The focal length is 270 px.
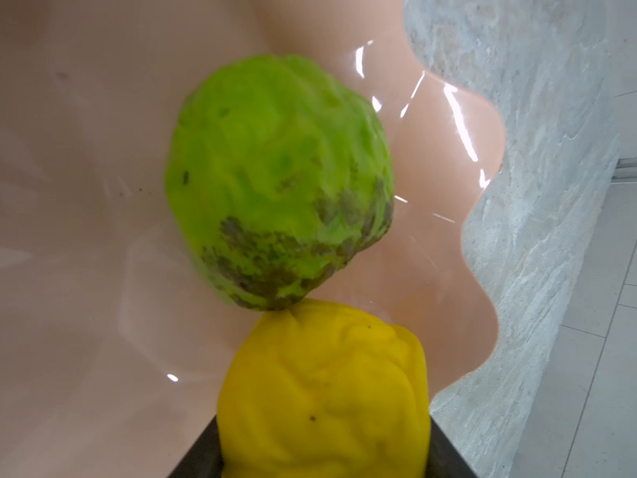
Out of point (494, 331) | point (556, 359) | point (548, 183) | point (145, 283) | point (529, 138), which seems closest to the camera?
point (145, 283)

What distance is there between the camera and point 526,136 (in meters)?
0.283

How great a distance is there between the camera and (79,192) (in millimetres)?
85

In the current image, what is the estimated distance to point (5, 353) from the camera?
8.0 cm

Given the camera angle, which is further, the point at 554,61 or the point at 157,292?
the point at 554,61

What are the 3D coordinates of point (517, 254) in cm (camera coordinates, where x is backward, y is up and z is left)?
(-30.6, -1.8, -23.1)

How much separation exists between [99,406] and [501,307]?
354mm

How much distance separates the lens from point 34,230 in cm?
8.0

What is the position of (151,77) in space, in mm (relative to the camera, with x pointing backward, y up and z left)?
(-83, 44, 49)

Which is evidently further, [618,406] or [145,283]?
[618,406]

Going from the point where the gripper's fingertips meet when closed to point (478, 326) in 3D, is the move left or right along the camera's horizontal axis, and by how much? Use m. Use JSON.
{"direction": "right", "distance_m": 0.085}

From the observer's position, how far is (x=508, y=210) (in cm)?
28.0

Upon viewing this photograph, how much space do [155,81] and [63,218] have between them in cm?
4.8

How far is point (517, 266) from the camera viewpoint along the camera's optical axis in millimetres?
308

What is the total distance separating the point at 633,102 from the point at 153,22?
68.9 cm

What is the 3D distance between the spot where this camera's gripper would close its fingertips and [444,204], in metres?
0.106

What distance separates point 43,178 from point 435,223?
0.502 feet

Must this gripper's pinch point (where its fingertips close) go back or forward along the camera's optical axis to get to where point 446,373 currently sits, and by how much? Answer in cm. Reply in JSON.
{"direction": "forward", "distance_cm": 5.1}

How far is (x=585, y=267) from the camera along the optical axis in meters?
0.503

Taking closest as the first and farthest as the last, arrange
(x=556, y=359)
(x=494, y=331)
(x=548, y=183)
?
1. (x=494, y=331)
2. (x=548, y=183)
3. (x=556, y=359)

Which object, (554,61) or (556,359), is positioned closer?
(554,61)

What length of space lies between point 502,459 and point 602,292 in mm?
339

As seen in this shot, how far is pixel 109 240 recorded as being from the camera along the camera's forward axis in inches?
3.63

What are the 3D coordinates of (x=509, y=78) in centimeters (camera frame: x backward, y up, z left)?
(-25.2, 13.6, -17.5)

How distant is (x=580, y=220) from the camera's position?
1.362ft

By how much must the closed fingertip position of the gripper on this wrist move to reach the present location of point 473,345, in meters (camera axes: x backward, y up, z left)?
(-0.049, 0.003, -0.083)
